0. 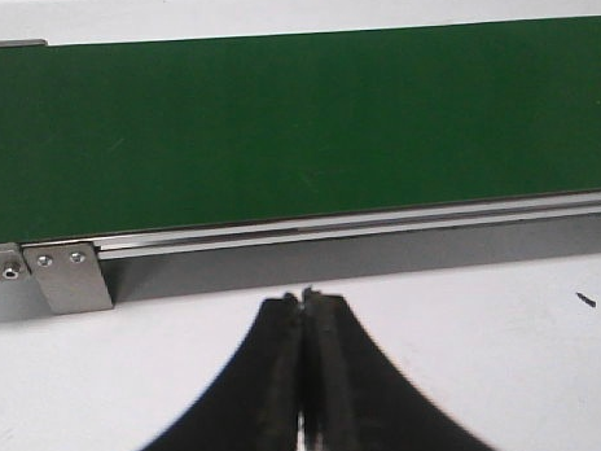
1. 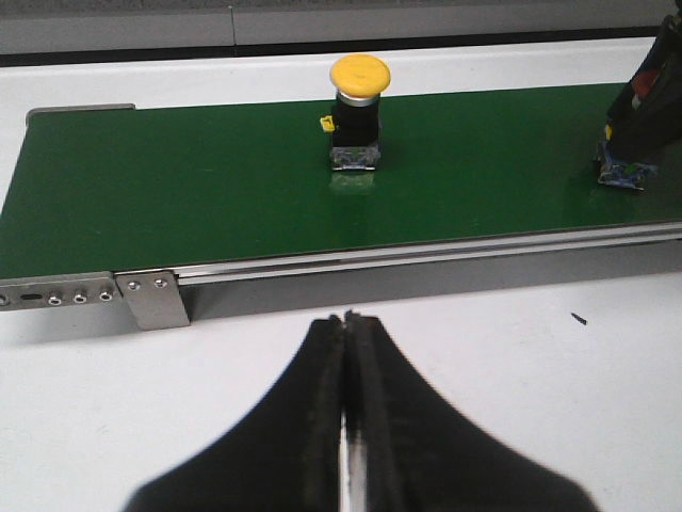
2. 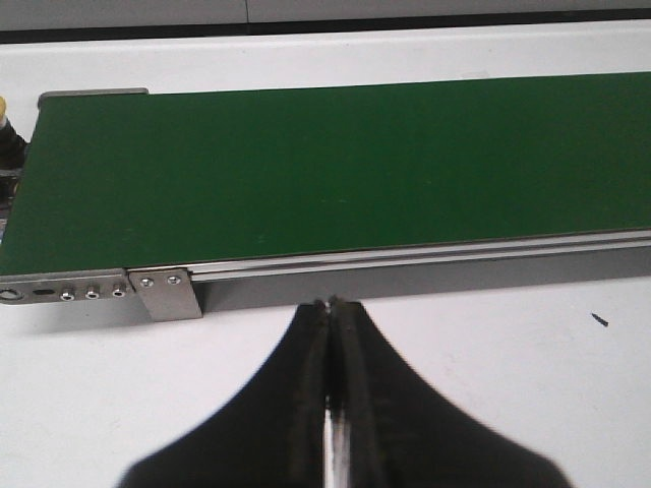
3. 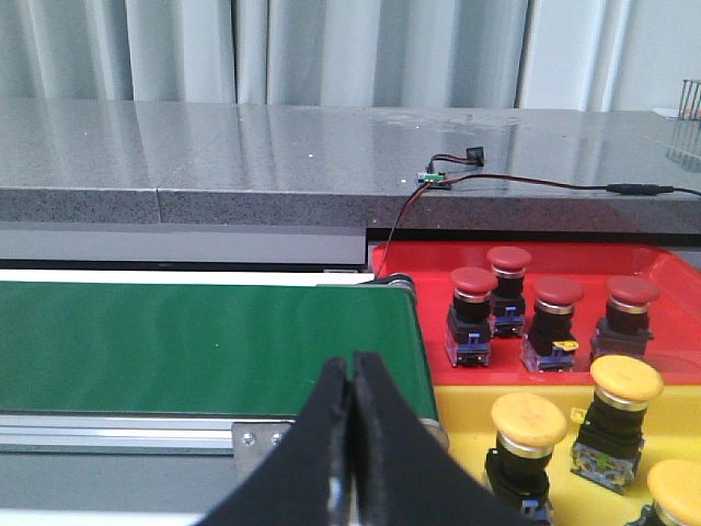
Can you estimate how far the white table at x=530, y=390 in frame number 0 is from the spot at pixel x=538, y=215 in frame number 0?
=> About 9.9 cm
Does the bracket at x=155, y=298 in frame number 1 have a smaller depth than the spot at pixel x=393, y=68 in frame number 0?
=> Yes
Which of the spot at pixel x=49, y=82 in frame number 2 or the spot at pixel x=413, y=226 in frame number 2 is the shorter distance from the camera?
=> The spot at pixel x=413, y=226 in frame number 2
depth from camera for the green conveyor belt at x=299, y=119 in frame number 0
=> About 37.8 cm
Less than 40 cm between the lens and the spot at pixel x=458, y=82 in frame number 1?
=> No
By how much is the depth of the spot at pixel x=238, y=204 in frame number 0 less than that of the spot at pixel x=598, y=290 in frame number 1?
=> 7.3 cm
